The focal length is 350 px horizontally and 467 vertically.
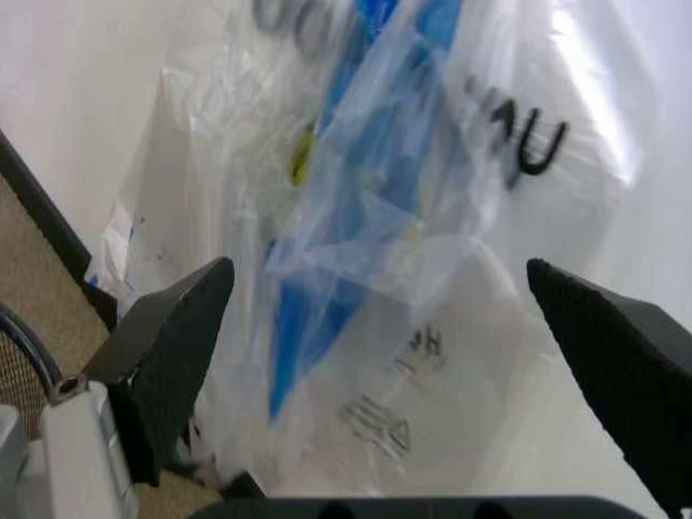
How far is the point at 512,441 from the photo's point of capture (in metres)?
0.258

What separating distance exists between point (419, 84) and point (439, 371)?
0.534 ft

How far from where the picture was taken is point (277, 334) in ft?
1.013

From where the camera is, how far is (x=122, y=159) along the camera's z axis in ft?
1.526

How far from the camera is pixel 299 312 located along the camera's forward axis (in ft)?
0.968

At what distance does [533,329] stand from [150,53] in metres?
0.461

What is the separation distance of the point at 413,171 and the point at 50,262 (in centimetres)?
58.9

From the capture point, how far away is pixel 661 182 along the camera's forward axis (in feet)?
0.756

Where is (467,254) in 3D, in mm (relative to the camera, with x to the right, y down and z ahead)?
(88, -3, 258)

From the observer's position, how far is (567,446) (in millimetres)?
272

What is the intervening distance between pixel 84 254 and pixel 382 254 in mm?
495

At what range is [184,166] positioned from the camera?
300 mm

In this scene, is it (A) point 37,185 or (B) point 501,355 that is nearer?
(B) point 501,355

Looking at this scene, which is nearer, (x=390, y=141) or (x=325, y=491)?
(x=390, y=141)

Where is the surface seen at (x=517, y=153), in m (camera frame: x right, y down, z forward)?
(0.113, -0.052, 0.233)

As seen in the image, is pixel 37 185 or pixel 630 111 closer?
pixel 630 111

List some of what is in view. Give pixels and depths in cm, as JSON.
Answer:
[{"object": "garbage bag", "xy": [366, 206], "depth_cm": 27.2}]

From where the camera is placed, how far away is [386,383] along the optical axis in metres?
0.296
